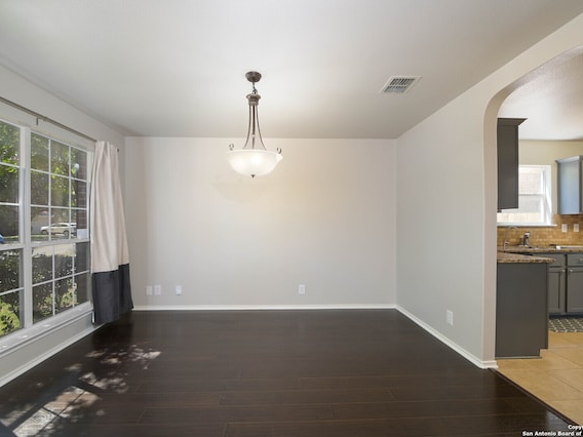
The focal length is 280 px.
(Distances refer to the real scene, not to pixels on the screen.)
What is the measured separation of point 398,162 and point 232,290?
310 centimetres

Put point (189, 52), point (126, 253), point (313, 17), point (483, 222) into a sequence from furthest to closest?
point (126, 253), point (483, 222), point (189, 52), point (313, 17)

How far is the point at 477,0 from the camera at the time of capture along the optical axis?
1.58m

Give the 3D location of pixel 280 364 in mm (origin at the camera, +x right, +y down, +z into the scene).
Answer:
(-102, 1352, 2580)

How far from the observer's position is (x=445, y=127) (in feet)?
9.94

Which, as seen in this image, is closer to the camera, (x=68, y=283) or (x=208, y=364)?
(x=208, y=364)

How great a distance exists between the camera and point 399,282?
13.6ft

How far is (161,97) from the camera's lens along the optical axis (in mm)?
2742

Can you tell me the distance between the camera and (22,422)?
5.91ft

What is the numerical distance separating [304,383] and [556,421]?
1691mm

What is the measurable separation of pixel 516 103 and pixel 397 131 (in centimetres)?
126

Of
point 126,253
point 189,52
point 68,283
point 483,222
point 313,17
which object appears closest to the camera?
point 313,17

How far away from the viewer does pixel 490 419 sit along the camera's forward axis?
193cm

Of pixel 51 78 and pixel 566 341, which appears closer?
pixel 51 78

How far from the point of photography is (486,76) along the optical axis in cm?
243

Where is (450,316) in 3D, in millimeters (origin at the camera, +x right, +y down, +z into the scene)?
(1652, 1025, 2971)

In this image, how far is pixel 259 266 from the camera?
4.12m

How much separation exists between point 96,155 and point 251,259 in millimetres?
2353

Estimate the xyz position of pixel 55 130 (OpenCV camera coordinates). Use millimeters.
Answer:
(-2378, -884, 2750)

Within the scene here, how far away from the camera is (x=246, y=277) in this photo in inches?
162

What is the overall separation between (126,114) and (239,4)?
225 centimetres

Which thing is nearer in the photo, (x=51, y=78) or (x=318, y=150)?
(x=51, y=78)

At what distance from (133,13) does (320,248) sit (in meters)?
3.34
